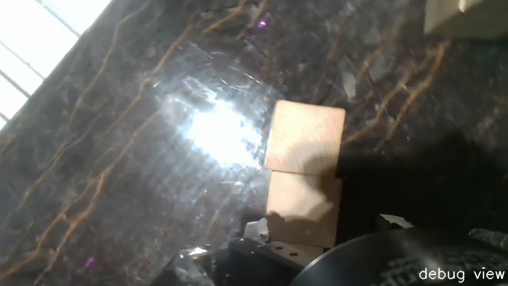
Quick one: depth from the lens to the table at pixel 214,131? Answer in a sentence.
By my estimate, the table at pixel 214,131 is 29.7 centimetres from the camera.
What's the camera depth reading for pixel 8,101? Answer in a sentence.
From the viewpoint of this photo, pixel 8,101 is 30.0 centimetres away.
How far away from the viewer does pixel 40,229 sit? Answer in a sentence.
The z-distance from the camera to pixel 40,229 is 29.5 centimetres.
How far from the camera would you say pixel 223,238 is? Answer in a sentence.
The range from the camera to pixel 223,238 is 29.4 centimetres.
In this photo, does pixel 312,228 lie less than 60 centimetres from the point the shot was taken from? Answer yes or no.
Yes
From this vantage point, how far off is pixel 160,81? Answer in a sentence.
The camera sees pixel 160,81 at a depth of 29.8 centimetres.
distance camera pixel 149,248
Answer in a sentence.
Pixel 149,248 lies at roughly 29.4 centimetres from the camera.
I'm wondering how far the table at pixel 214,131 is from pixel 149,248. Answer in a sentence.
In the real scene, pixel 149,248 and the table at pixel 214,131 are separated by 11.0 centimetres, point to point.
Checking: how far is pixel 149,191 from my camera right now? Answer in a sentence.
The range from the camera to pixel 149,191 is 29.6 centimetres.
